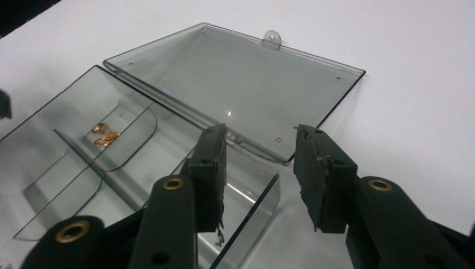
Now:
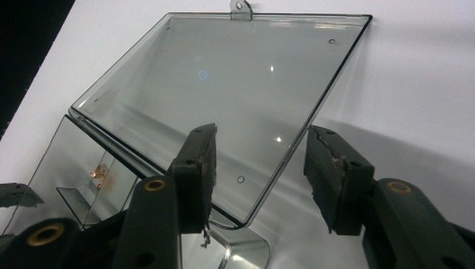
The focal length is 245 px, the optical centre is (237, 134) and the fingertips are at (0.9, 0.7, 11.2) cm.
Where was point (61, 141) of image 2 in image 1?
[81, 86]
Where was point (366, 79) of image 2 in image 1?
[358, 107]
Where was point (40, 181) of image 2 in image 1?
[41, 117]
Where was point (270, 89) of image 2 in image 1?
[288, 97]
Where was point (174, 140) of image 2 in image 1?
[196, 114]
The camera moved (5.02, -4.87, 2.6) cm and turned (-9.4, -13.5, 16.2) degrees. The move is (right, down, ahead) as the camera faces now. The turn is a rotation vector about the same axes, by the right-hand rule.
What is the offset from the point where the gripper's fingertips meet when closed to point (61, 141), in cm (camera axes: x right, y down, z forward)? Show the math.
In image 1: (81, 86)
Lens distortion: small
Corrected for the turn = (81, 86) rotated by (9.4, 13.5, -16.2) degrees = (137, 86)
Parallax in x = 137 - 61 = 76 px
Pixels from centre = 137 - 237 = -100 px
Depth = (focal length * move right - pixels from centre * move ahead) / parallax = (245 * 5.02 - (-100) * 2.6) / 76 = (1229.9 - (-260)) / 76 = 1489.9 / 76 = 19.6 cm
Right of the camera: about -14.3 cm
Down from the camera: about 0.6 cm
Offset = (right, down, depth) - fingertips = (-14.3, 0.6, 19.6) - (0.9, 0.7, 11.2) = (-15.2, -0.1, 8.4) cm
Between the fingers? no
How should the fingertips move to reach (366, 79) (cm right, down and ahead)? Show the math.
In image 1: (358, 107)
Lens distortion: small
Corrected for the turn = (358, 107) rotated by (9.4, 13.5, -16.2) degrees = (426, 8)
Parallax in y = 8 - 79 = -71 px
Pixels from centre = 8 - 134 = -126 px
Depth = (focal length * move down - pixels from centre * move ahead) / parallax = (245 * (-4.87) - (-126) * 2.6) / (-71) = (-1193.15 - (-327.6)) / (-71) = -865.55 / (-71) = 12.2 cm
Right of the camera: about 6.6 cm
Down from the camera: about -2.8 cm
Offset = (right, down, depth) - fingertips = (6.6, -2.8, 12.2) - (0.9, 0.7, 11.2) = (5.7, -3.5, 1.0) cm
Between the fingers? no
